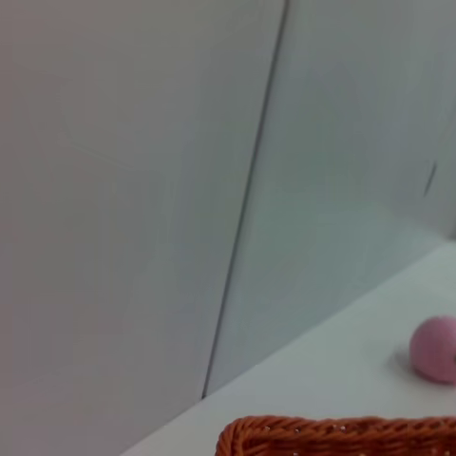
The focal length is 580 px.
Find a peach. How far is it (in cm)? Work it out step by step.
Pixel: (445, 351)
Opposite edges: (434, 382), (455, 318)
Apparent size = √((455 − 434)² + (382 − 318)²) = 67 px
Actual size ≈ 6.6 cm
Depth = focal length × actual size ÷ apparent size = 580 × 6.6 ÷ 67 = 57.1 cm
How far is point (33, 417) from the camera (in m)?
0.336
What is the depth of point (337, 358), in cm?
59.3
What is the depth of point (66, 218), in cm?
29.5
